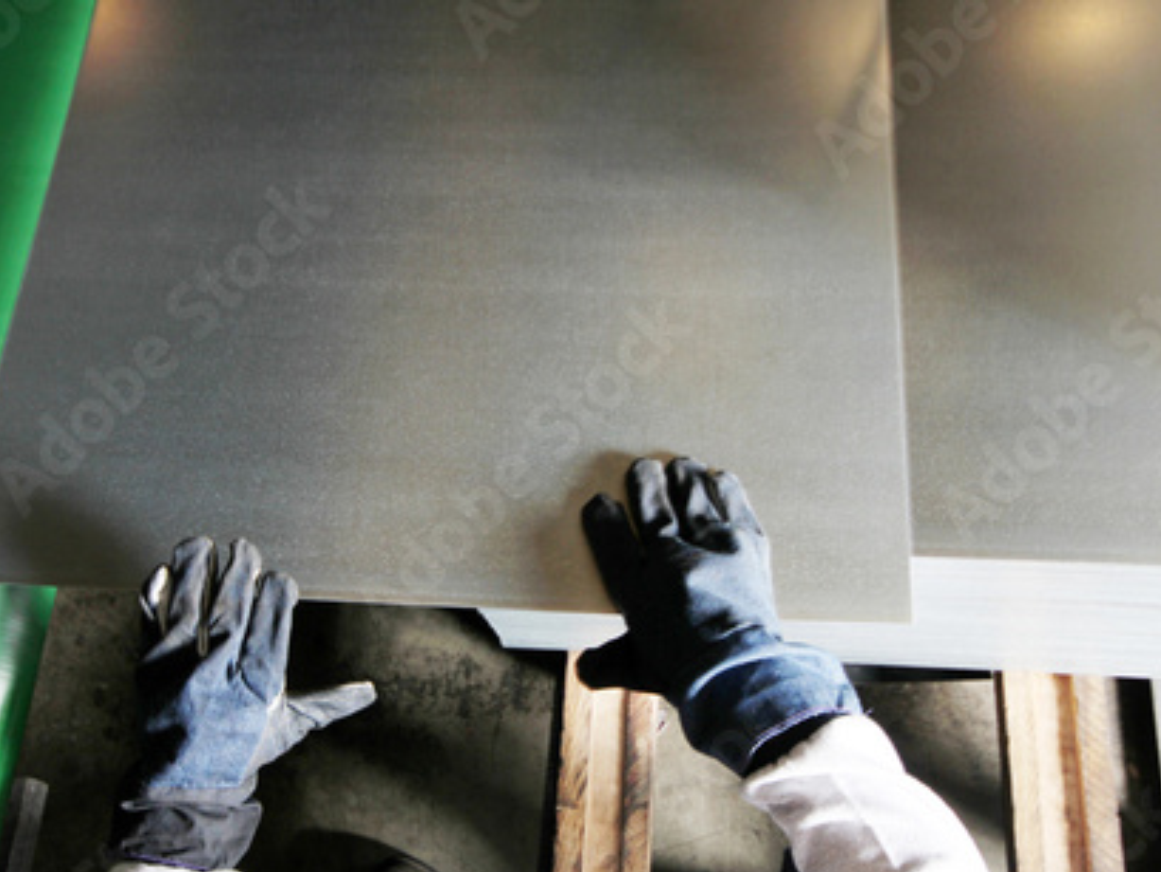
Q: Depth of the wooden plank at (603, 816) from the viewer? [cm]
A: 100.8 centimetres
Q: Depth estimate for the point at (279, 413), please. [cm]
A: 76.1 centimetres
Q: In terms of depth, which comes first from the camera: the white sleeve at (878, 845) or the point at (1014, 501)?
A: the white sleeve at (878, 845)
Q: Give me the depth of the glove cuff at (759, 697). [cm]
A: 64.5 centimetres
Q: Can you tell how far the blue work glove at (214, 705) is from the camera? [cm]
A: 69.9 centimetres
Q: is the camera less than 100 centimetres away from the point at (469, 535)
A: yep
